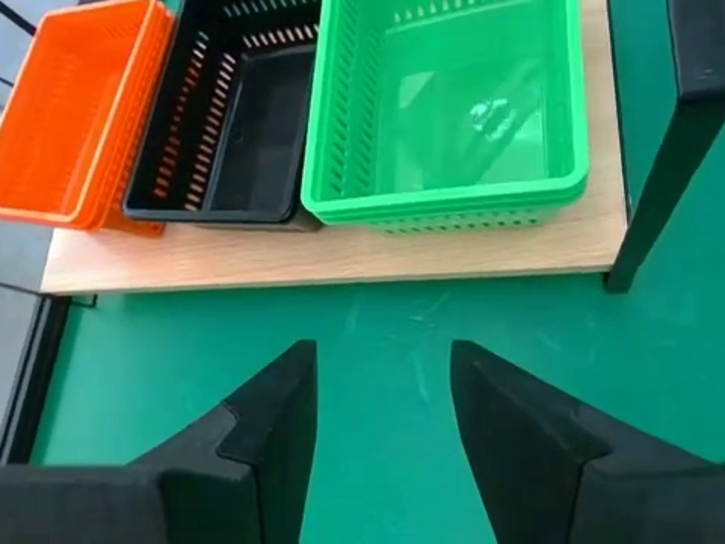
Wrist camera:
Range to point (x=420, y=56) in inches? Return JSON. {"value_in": 11.4}
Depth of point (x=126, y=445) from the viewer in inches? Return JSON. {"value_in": 13.8}
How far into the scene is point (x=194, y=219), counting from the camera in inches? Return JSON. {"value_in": 10.0}
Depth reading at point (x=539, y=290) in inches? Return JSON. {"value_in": 11.0}
